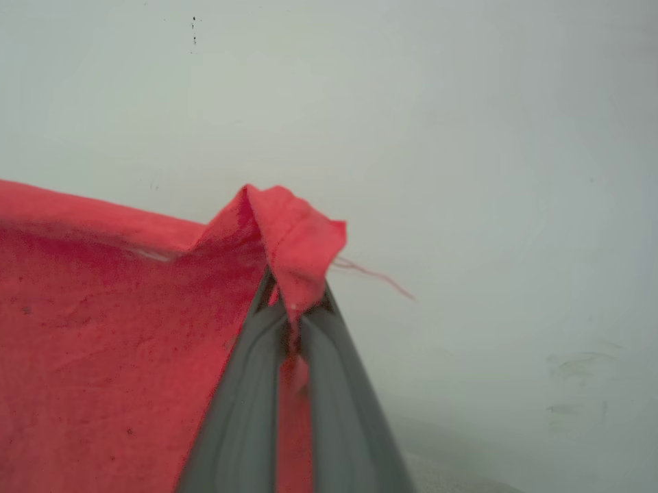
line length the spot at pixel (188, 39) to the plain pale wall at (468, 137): 42.6 cm
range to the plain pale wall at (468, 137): 45.8 cm
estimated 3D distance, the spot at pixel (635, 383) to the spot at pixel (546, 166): 37.9 cm
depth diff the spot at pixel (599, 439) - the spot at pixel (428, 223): 8.4 cm
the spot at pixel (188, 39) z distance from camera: 47.2 cm
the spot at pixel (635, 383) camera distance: 54.6 cm
